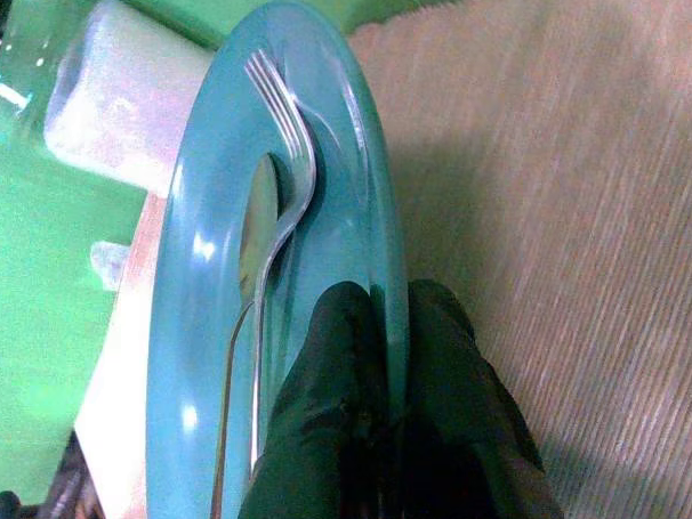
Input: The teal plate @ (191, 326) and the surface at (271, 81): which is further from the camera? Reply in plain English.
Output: Probably the teal plate @ (191, 326).
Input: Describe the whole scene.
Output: A dark two-fingered gripper pinches the rim of a shiny blue-teal plate with a fork and a spoon on it. Beneath is a brownish surface with fine lines, and to the left are a bright green area and a whitish, blurry object.
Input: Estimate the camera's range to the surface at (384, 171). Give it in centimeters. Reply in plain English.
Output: Roughly 7.7 centimetres from the viewpoint.
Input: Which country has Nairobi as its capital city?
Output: Kenya
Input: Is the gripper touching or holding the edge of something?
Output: Yes, its dark fingers are on either side of a plate's rim.
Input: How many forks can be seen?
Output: One fork
